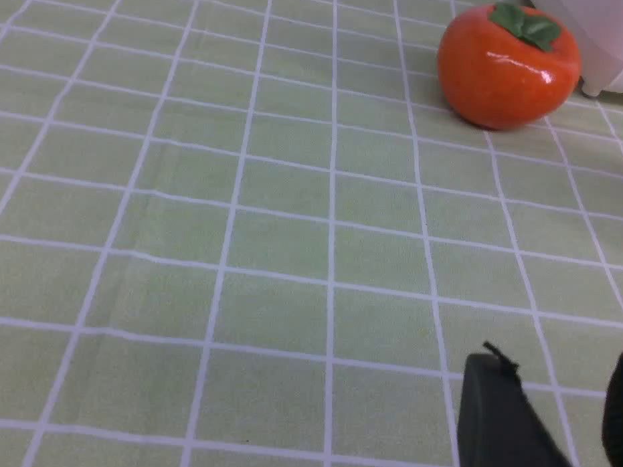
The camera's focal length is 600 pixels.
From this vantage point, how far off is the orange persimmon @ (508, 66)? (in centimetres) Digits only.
33.9

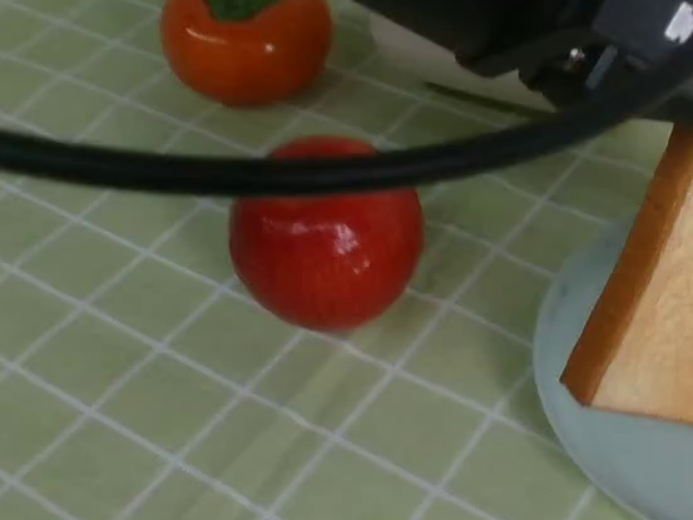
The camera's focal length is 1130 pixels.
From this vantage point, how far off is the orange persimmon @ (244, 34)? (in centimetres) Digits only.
57.3

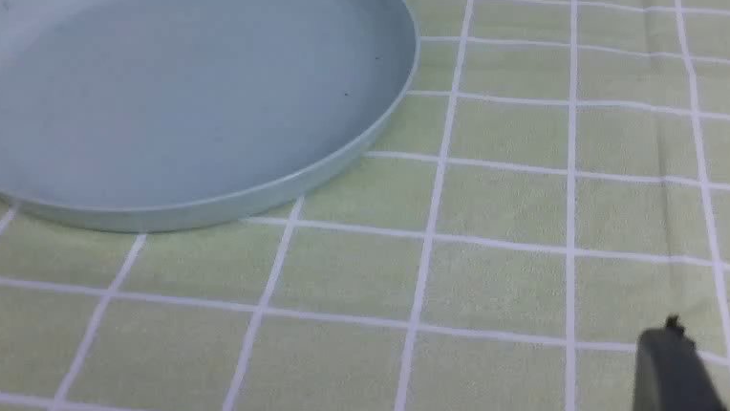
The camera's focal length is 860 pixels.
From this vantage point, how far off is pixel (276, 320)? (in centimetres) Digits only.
27.2

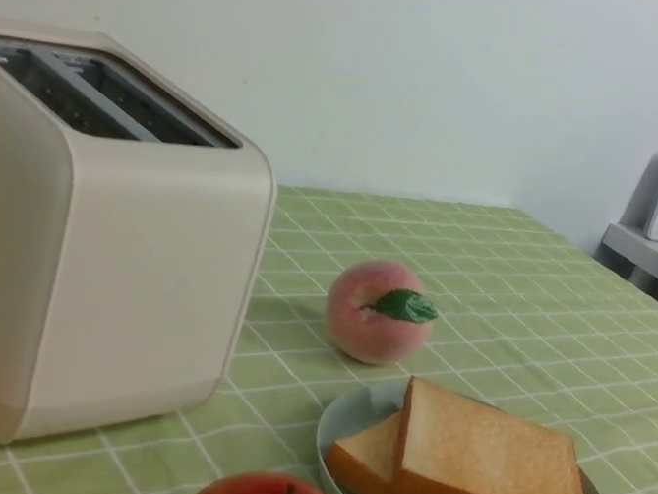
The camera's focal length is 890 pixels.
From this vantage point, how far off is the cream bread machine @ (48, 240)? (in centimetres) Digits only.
39.8

